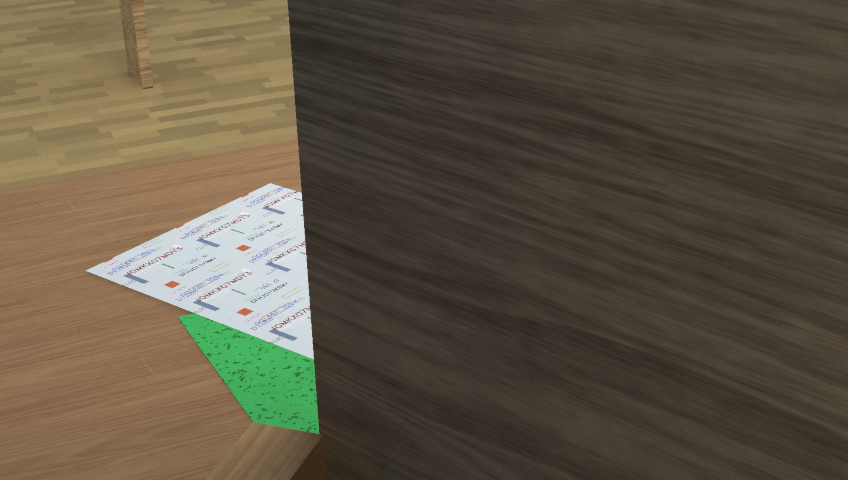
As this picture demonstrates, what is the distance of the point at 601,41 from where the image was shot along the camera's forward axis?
546 millimetres

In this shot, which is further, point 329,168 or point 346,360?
point 346,360

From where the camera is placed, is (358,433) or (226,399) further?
(226,399)

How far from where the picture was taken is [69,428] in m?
0.859

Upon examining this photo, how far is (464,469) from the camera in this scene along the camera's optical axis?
0.701 meters

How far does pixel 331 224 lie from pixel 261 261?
0.365 m

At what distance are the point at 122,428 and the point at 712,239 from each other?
0.457 m

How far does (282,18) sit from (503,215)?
3808 millimetres

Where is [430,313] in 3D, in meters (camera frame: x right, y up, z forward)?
(0.003, -0.037, 0.678)

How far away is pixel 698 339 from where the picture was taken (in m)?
0.562

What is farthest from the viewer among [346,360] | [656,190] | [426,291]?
[346,360]

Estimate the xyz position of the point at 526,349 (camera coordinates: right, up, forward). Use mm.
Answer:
(48, -52, 638)

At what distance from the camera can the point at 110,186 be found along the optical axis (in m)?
1.215

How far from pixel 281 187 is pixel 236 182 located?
0.148 feet

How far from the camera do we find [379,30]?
63.5cm

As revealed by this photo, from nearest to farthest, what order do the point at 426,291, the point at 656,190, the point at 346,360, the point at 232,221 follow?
the point at 656,190 < the point at 426,291 < the point at 346,360 < the point at 232,221

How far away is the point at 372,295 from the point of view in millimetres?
707

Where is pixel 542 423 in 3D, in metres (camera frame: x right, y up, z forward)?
(0.057, -0.088, 0.647)

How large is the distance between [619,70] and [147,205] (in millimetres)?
707

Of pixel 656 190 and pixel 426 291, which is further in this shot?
pixel 426 291

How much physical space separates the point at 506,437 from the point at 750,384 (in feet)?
0.508

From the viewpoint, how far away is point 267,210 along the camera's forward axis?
115.5cm

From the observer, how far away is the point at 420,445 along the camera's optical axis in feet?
2.365
